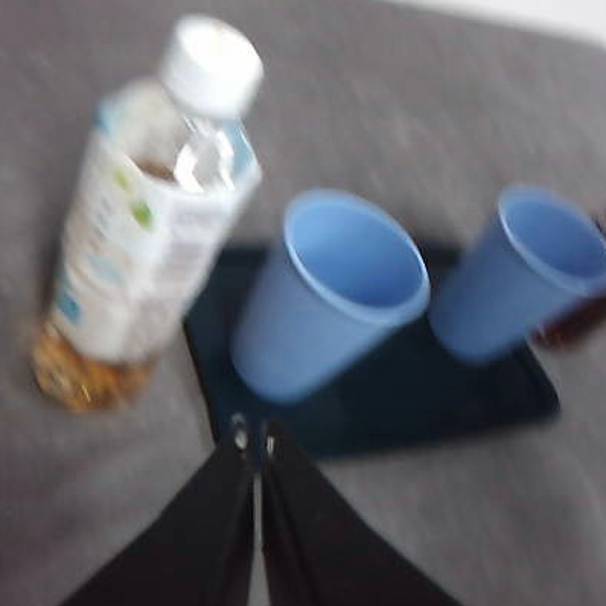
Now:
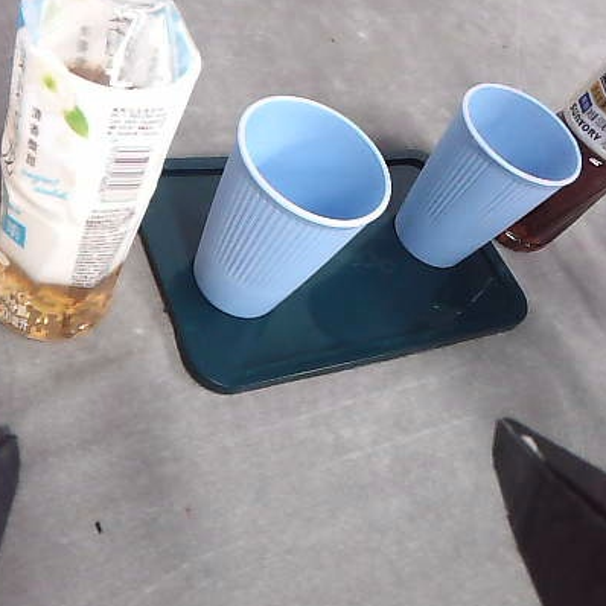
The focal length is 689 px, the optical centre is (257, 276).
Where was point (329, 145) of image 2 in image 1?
[368, 242]
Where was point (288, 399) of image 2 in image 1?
hidden
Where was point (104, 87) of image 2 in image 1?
[169, 186]
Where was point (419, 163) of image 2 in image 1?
[454, 260]
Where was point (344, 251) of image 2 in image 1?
[381, 346]
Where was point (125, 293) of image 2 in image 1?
[164, 371]
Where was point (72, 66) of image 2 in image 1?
[142, 166]
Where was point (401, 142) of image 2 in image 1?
[437, 238]
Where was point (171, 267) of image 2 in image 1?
[208, 349]
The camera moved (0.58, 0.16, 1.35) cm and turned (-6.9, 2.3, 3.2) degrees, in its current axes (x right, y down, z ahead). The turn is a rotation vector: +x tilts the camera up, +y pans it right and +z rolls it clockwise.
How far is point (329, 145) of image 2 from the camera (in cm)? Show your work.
Match in image 1: (368, 242)
Lens distortion: small
With the camera's turn undone = (368, 242) rotated by (6.9, -2.3, -3.2) degrees = (337, 153)
Disparity in x = 337 - 329 = 8 px, too small to triangulate
Estimated depth: about 37.5 cm
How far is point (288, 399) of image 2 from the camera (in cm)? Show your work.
Match in image 1: hidden, so can't triangulate
Estimated depth: about 39.0 cm
